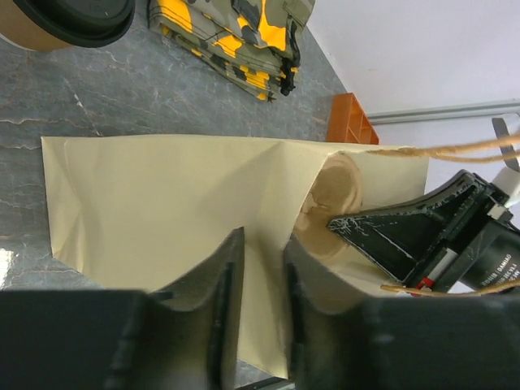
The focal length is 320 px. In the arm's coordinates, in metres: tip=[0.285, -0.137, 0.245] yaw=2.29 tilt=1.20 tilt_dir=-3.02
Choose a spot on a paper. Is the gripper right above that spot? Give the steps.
Paper: pixel (162, 195)
Where the gripper would land: (174, 228)
Error right in the picture ~ -0.006 m
Error up in the picture ~ 0.019 m
Picture right, in the arm's axes = (cos(yaw), sin(yaw)) = (cos(2.29), sin(2.29)) = (-0.659, 0.752)
Picture up, in the arm's axes = (-sin(yaw), cos(yaw)) = (-0.752, -0.659)
Move = error right * picture right + error up * picture up = -0.006 * (-0.659, 0.752) + 0.019 * (-0.752, -0.659) = (-0.010, -0.017) m
New position = tip + move = (0.285, -0.137) + (-0.010, -0.017) = (0.275, -0.154) m
Distance to move = sqrt((-0.010)**2 + (-0.017)**2) = 0.01972 m
Lined up (within 0.02 m)? 0.01972 < 0.02, so yes
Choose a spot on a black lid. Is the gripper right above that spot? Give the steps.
Black lid: pixel (69, 20)
Where the gripper would land: (174, 228)
Error right in the picture ~ -0.026 m
Error up in the picture ~ 0.132 m
Picture right, in the arm's axes = (cos(yaw), sin(yaw)) = (cos(2.29), sin(2.29)) = (-0.659, 0.752)
Picture up, in the arm's axes = (-sin(yaw), cos(yaw)) = (-0.752, -0.659)
Move = error right * picture right + error up * picture up = -0.026 * (-0.659, 0.752) + 0.132 * (-0.752, -0.659) = (-0.082, -0.107) m
New position = tip + move = (0.285, -0.137) + (-0.082, -0.107) = (0.203, -0.244) m
Distance to move = sqrt((-0.082)**2 + (-0.107)**2) = 0.135 m
Lined up (within 0.02 m)? 0.135 >= 0.02, so no
